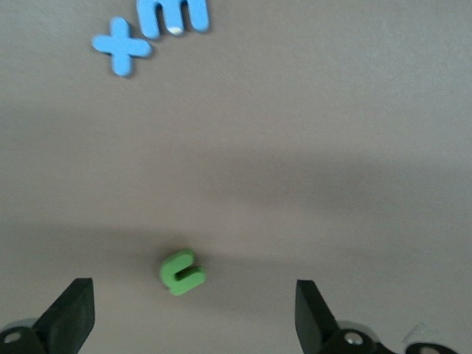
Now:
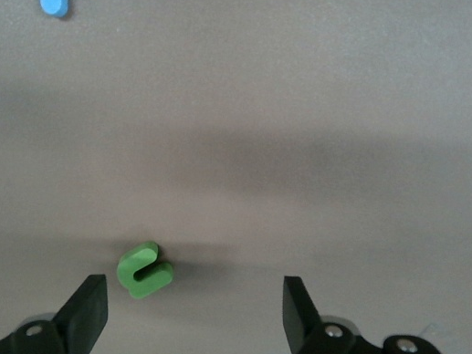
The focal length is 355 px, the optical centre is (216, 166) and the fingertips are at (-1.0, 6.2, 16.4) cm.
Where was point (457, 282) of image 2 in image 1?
[443, 286]
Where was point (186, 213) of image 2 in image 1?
[217, 225]
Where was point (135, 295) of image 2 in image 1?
[174, 292]
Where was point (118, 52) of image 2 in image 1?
[167, 101]
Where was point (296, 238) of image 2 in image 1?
[306, 245]
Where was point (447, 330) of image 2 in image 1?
[435, 329]
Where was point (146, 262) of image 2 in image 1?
[185, 265]
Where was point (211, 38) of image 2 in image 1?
[238, 90]
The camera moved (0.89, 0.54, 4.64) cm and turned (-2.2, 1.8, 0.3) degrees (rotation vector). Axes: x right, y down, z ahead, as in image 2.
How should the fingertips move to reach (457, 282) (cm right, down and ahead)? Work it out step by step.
In image 1: (443, 286)
Lens distortion: small
With the camera's turn undone = (443, 286) rotated by (2.2, -1.8, -0.3) degrees = (426, 268)
Parallax in x = 426 - 457 = -31 px
Pixels from centre = 426 - 216 = 210 px
Depth = (focal length * move right - pixels from centre * move ahead) / parallax = (355 * 0.89 - 210 * 4.64) / (-31) = (315.95 - 974.4) / (-31) = -658.45 / (-31) = 21.2 cm
Right of the camera ≈ 14.6 cm
Down from the camera ≈ 7.0 cm
From the fingertips = (right, down, depth) - fingertips = (14.6, 7.0, 21.2) - (-1.0, 6.2, 16.4) = (15.6, 0.8, 4.8) cm
Between the fingers? no
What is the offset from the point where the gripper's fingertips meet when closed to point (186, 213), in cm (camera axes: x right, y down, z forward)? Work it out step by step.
In image 1: (217, 225)
Lens distortion: small
With the camera's turn undone = (217, 225) rotated by (2.2, -1.8, -0.3) degrees = (206, 211)
Parallax in x = 206 - 186 = 20 px
Pixels from centre = 206 - 216 = -10 px
Depth = (focal length * move right - pixels from centre * move ahead) / parallax = (355 * 0.89 - (-10) * 4.64) / 20 = (315.95 - (-46.4)) / 20 = 362.35 / 20 = 18.1 cm
Right of the camera = (x - centre x) * depth / focal length = (186 - 216) * 18.1 / 355 = -1.5 cm
Down from the camera = (y - centre y) * depth / focal length = (213 - 166) * 18.1 / 355 = 2.4 cm
From the fingertips = (right, down, depth) - fingertips = (-1.5, 2.4, 18.1) - (-1.0, 6.2, 16.4) = (-0.5, -3.8, 1.7) cm
Between the fingers? no
